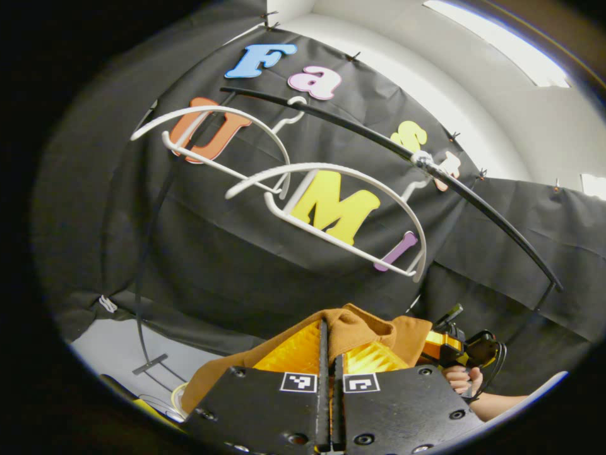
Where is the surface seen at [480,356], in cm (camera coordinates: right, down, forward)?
(31.5, 27.7, 18.3)

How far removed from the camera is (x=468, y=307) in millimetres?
780

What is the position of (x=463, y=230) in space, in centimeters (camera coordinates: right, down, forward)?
(83.6, 1.6, 82.1)

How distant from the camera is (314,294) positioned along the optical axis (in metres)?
0.91

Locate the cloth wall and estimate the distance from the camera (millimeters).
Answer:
[233,272], 799 millimeters

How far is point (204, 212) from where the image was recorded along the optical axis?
0.70 meters

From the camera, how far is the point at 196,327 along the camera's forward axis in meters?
0.84

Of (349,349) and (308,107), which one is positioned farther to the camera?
(308,107)

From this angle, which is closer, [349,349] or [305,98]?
[349,349]

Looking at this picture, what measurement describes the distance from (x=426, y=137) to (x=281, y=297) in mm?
1120

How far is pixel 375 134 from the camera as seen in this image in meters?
0.24

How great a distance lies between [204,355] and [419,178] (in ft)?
4.95

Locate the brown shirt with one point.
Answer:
(367, 332)

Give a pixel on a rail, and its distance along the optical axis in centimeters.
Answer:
(398, 151), 23.8 centimeters

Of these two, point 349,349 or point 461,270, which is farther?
point 461,270

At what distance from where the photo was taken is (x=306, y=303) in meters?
0.92

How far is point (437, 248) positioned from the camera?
0.83m

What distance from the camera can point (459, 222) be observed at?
817 millimetres

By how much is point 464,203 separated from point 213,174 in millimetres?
1197

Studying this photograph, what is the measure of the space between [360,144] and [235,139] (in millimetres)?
493

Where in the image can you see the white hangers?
(339,239)
